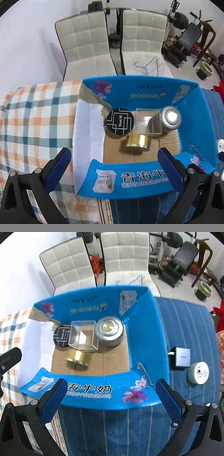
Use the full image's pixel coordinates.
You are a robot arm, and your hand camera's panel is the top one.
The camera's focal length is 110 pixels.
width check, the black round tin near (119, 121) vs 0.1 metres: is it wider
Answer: Nope
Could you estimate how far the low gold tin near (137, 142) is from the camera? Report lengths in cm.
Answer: ~24.5 centimetres
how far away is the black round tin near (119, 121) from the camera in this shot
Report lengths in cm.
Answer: ~28.1 centimetres
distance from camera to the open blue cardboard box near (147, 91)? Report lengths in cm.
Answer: ~27.5 centimetres
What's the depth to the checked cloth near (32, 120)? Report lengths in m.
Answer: ~0.317 metres
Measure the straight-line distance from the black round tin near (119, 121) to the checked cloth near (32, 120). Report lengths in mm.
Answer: ~330 millimetres
